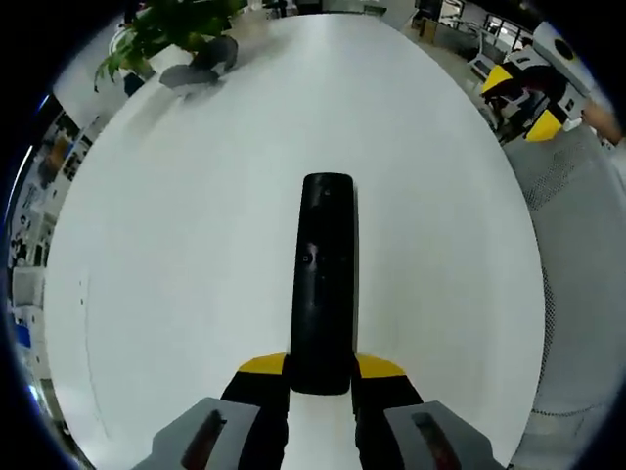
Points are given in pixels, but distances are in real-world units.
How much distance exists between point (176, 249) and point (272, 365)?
139mm

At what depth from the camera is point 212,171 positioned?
0.572 ft

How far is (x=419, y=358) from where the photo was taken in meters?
0.123

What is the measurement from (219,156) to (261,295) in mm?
152

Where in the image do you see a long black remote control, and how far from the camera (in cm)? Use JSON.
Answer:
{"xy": [327, 283], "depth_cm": 12.0}

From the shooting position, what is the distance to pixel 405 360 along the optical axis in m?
0.123

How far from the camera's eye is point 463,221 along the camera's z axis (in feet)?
0.494

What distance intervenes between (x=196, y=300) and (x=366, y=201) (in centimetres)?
15.8

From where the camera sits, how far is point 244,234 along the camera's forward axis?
0.503ft

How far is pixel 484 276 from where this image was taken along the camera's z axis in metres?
0.136

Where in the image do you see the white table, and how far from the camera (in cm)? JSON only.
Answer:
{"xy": [186, 255], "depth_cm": 15.0}

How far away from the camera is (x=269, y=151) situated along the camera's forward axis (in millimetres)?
177

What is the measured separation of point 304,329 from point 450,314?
10.9cm

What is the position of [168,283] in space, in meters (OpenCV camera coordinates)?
(-0.136, 0.028, 0.144)

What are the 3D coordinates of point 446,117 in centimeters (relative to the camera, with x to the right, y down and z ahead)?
(16.2, -17.6, 19.2)

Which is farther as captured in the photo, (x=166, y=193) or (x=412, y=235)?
(x=166, y=193)

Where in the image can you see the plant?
[166, 29]

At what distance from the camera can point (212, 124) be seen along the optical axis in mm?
199

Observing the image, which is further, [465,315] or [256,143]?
[256,143]
